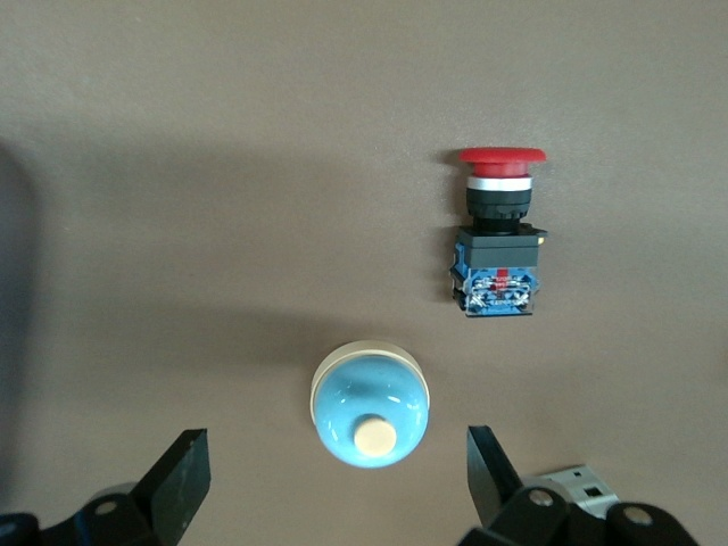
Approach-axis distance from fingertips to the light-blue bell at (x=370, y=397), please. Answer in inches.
Approximately 1.8 inches.
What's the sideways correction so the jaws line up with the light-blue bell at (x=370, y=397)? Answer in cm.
Right 1.3 centimeters.
